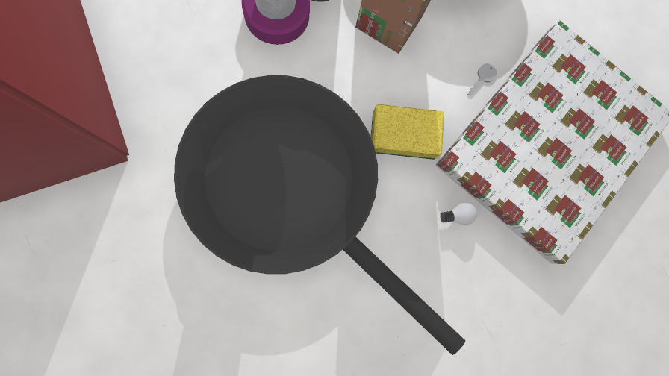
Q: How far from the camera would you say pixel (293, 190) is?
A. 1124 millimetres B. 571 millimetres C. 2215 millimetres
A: B
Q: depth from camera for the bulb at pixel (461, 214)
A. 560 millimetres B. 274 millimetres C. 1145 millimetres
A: A
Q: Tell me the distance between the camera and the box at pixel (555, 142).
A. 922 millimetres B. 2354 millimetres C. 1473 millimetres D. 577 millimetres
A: D
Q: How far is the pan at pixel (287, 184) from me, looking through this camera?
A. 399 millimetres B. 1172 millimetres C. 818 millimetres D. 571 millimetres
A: D
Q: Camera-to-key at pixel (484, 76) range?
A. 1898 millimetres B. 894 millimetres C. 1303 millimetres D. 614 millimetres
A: D
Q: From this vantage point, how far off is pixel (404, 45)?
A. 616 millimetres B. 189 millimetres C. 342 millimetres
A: A
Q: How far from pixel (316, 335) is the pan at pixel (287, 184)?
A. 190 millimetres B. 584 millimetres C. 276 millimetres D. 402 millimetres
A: A
